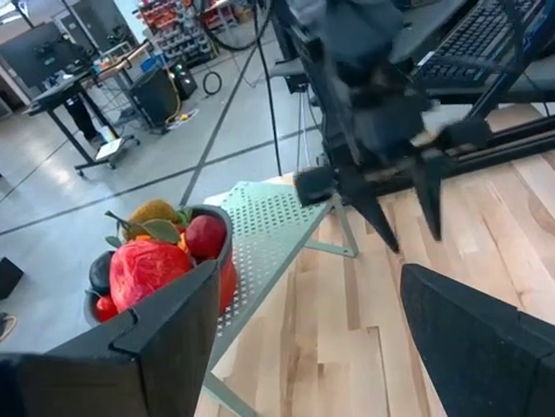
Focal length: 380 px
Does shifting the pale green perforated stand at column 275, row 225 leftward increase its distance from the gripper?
Yes
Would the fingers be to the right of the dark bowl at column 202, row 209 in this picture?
Yes
